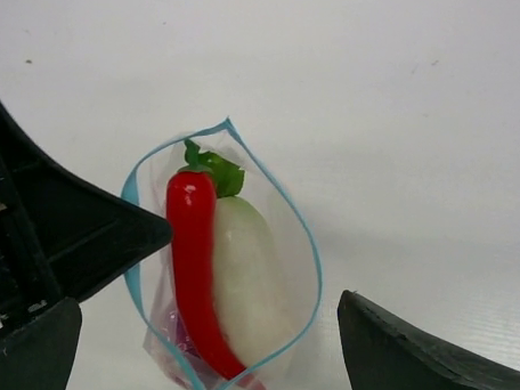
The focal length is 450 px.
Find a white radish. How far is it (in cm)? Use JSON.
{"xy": [250, 287], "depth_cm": 28.6}
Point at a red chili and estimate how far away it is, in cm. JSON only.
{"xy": [192, 193], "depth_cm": 26.1}
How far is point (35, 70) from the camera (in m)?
0.584
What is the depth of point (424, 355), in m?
0.092
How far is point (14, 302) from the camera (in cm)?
16.6
